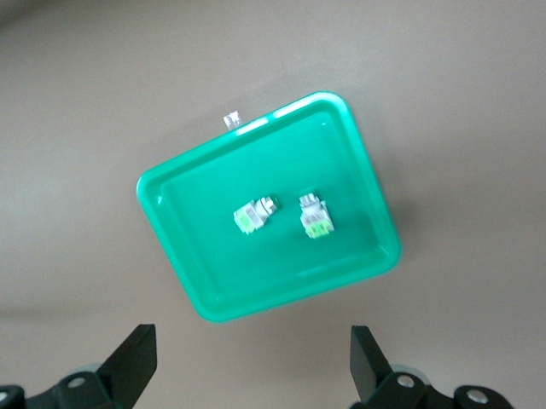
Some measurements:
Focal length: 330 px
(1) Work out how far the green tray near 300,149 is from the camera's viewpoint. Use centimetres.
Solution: 47.0 cm from the camera.
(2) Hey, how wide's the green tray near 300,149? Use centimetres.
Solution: Approximately 33.0 cm.
